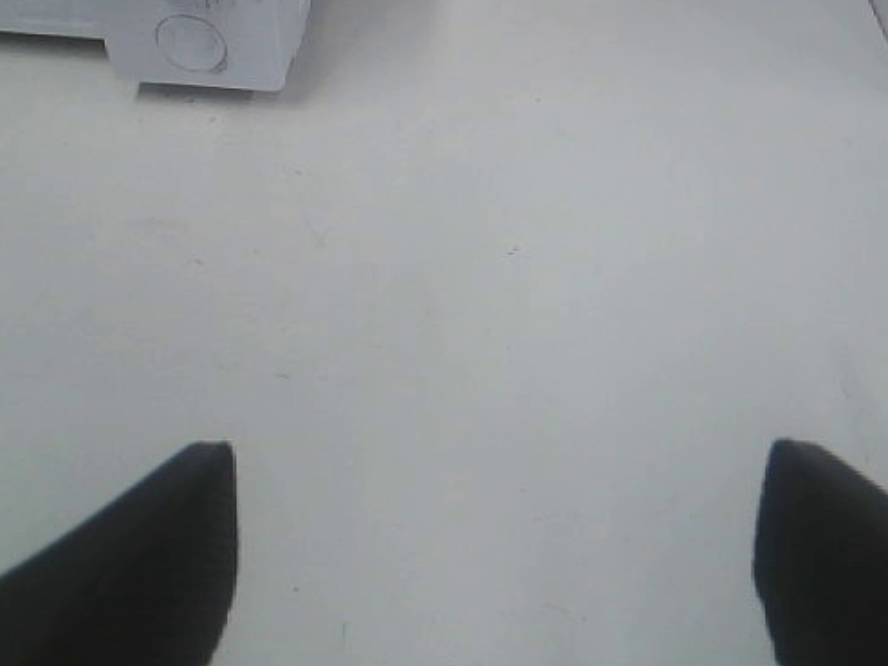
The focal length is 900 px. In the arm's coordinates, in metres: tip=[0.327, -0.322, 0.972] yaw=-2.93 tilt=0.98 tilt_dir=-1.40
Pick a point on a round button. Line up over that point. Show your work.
Round button: pixel (190, 40)
Where the gripper would land: below the image
Gap right in the image: about -0.144 m
Gap up in the image: about 0.338 m
Image right, in the arm's axes = (cos(yaw), sin(yaw)) = (cos(-2.93), sin(-2.93)) = (-0.978, -0.210)
Image up, in the arm's axes = (-sin(yaw), cos(yaw)) = (0.210, -0.978)
Move = gap right * image right + gap up * image up = -0.144 * (-0.978, -0.210) + 0.338 * (0.210, -0.978) = (0.212, -0.300) m
New position = tip + move = (0.327, -0.322) + (0.212, -0.300) = (0.539, -0.622) m
Length of the move = sqrt(0.212^2 + (-0.300)^2) = 0.367 m
Lined up to begin with (within 0.02 m)? 0.367 >= 0.02, so no
